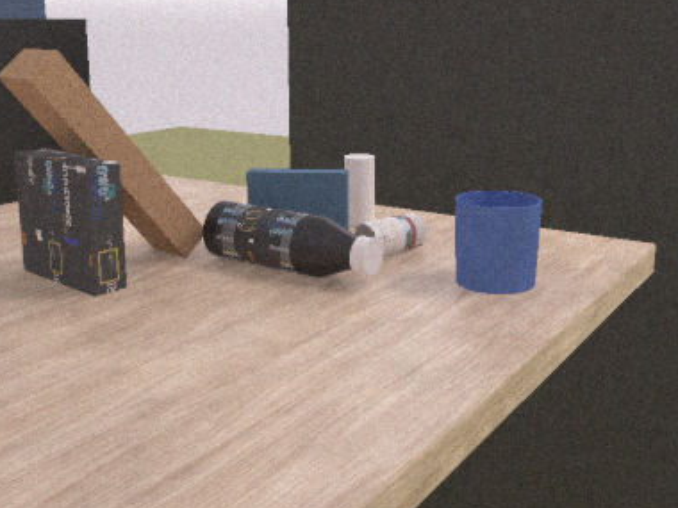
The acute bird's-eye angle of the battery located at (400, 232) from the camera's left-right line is 38 deg.
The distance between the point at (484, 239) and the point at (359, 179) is 23.1 cm.
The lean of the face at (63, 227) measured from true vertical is 0 deg.
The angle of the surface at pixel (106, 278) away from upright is 0 deg.
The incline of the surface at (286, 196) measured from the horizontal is 90 deg.
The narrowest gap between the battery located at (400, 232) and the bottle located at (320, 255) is 3.8 cm.
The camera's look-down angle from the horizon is 16 deg.
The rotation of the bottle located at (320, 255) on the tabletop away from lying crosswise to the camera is 35 deg.
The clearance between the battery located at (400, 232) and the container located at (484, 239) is 7.1 cm.
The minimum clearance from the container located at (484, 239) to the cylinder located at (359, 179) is 17.5 cm.
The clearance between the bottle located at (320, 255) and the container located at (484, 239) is 5.9 cm.
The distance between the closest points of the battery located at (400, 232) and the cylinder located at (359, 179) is 7.1 cm.
